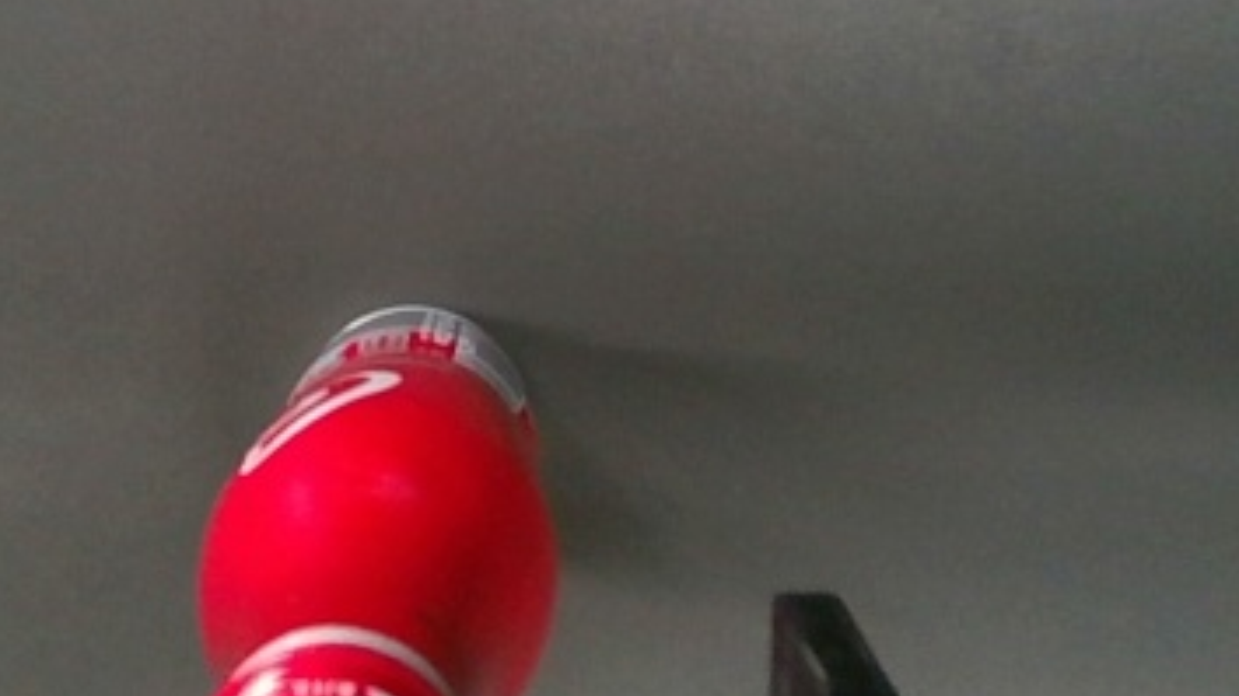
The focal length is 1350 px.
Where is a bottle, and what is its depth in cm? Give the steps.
Location: (376, 554)
Endpoints: (206, 630), (528, 675)
Size in the image = √((528 - 206)² + (675 - 630)²) = 325 px
Physical size ≈ 4.3 cm
Depth = focal length · physical size / size in the image = 1350 · 4.3 / 325 = 17.9 cm
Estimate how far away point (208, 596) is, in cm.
18.3
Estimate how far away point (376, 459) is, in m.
0.182
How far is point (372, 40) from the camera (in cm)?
29.6
